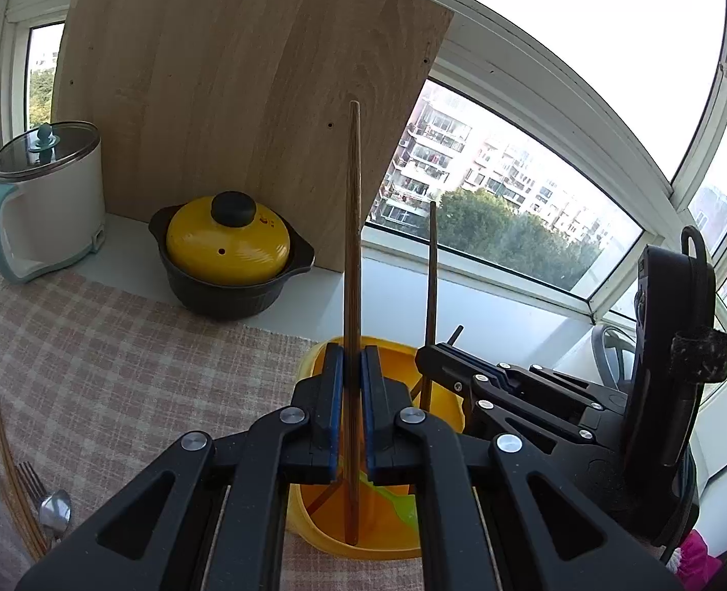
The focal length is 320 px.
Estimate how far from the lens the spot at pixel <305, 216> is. Approx. 42.0 centimetres
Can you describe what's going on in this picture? A black robotic gripper holds a long wooden stick upright over a yellow container on a checked tablecloth, with pots and a wooden board near windows behind it.
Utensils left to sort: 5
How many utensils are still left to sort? There are 5 utensils left to sort.
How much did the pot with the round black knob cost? I can't tell the pot's price from the photo.
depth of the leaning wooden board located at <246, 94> Approx. 30.4 centimetres
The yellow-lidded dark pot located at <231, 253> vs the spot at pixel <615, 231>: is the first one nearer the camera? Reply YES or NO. YES
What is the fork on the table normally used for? A fork is normally used for picking up and eating food.
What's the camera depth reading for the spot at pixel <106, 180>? Approx. 33.5 centimetres
